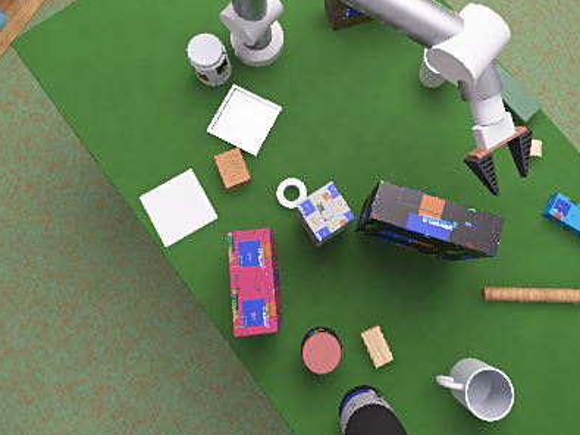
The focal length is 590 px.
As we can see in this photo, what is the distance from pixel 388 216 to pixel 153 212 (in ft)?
1.602

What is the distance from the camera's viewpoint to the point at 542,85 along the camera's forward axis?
193.2cm

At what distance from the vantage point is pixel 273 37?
1.123 metres

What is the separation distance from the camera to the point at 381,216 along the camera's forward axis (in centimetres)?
84.0

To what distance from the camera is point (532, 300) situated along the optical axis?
107.4cm

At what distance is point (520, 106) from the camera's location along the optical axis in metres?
1.094

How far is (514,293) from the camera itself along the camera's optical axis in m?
1.071

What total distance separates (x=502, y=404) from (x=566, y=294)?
0.237 metres

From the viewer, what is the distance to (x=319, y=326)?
1.092 m

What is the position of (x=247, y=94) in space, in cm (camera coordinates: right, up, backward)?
(-8.1, 24.1, -114.2)

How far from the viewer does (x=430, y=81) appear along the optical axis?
3.591 feet

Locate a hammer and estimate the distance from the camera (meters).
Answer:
[576, 296], 1.067 meters

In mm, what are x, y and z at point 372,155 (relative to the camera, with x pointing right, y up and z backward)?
(162, 122, -1130)
